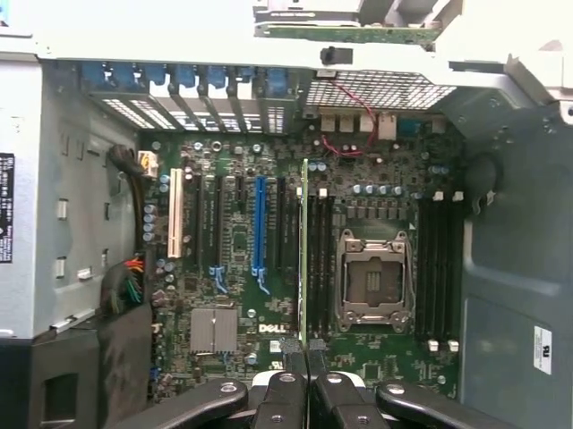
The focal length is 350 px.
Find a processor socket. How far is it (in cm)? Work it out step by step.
Position in the image: (372, 273)
Opposite edges: (373, 324), (375, 240)
Size in the image = sqrt((375 - 373)**2 + (324 - 240)**2) = 84 px
True size ~ 8.3 cm
Depth = focal length * true size / size in the image = 350 * 8.3 / 84 = 34.6 cm
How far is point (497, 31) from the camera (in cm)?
25.1
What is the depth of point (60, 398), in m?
0.219
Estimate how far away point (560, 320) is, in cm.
23.4
